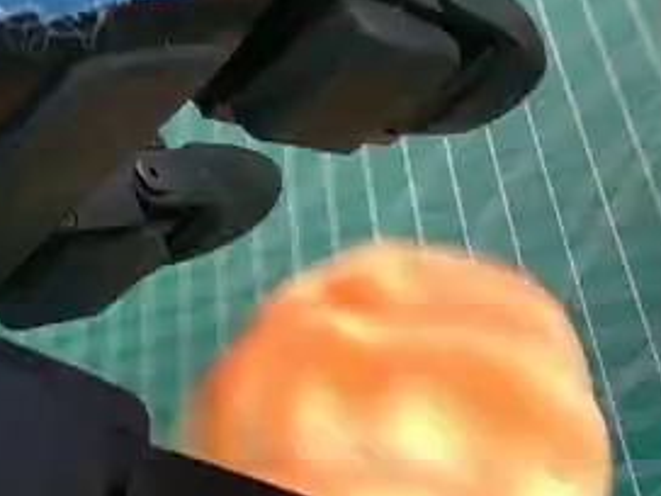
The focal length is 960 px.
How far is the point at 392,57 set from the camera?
0.11 m

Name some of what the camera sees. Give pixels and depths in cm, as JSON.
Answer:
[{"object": "roll", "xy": [414, 441], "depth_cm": 13.9}]

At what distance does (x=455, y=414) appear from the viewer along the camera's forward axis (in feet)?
0.46

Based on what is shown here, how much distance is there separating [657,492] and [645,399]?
19 mm

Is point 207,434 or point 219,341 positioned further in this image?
point 219,341

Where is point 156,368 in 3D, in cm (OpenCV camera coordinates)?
(-4.1, 2.8, 22.2)

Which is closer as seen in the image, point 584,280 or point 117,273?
point 117,273

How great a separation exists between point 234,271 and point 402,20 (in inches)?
5.25

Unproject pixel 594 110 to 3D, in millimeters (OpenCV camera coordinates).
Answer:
(58, -30, 229)

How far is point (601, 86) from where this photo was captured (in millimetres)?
233

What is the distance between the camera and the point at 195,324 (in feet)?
0.74

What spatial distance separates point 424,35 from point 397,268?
5.5 cm

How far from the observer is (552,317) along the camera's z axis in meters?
0.15

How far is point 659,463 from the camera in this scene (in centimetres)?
17.4

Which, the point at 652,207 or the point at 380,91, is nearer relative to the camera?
the point at 380,91

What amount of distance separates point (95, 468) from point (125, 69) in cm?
3.4

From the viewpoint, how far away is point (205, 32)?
0.07 meters

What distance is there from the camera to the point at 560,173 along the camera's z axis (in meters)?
0.22
